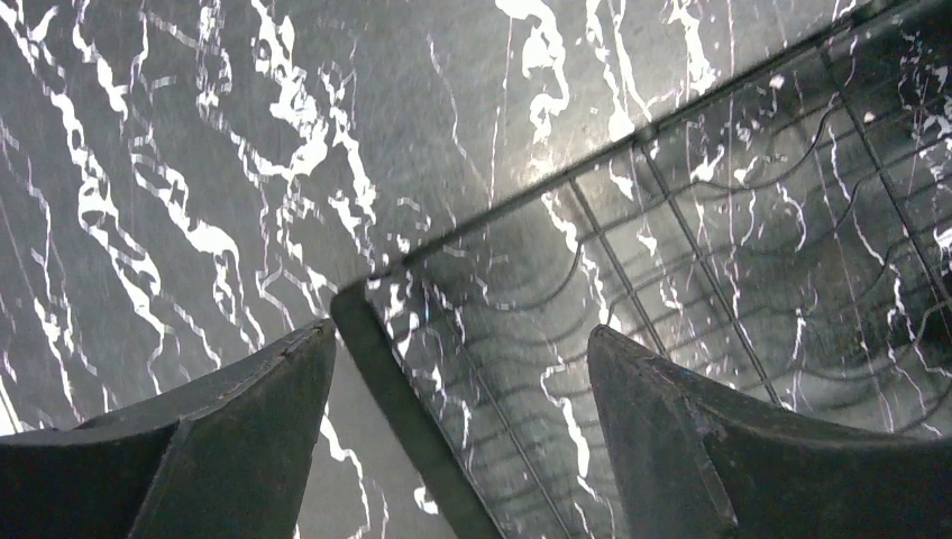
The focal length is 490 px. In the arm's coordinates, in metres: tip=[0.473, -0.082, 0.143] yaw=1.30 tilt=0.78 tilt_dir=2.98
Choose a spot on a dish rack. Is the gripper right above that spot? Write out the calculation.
Dish rack: pixel (742, 236)
Spot straight below the gripper: (486, 282)
Gap right in the image ~ 0.137 m
Gap up in the image ~ 0.028 m
Image right, in the arm's axes = (cos(yaw), sin(yaw)) = (cos(1.30), sin(1.30)) = (0.267, 0.964)
Image up, in the arm's axes = (-sin(yaw), cos(yaw)) = (-0.964, 0.267)
Move = gap right * image right + gap up * image up = 0.137 * (0.267, 0.964) + 0.028 * (-0.964, 0.267) = (0.010, 0.140) m
Goal = tip + move = (0.473, -0.082) + (0.010, 0.140) = (0.483, 0.058) m
Distance to move = sqrt(0.010**2 + 0.140**2) = 0.140 m
Lined up (within 0.02 m)? 0.140 >= 0.02, so no
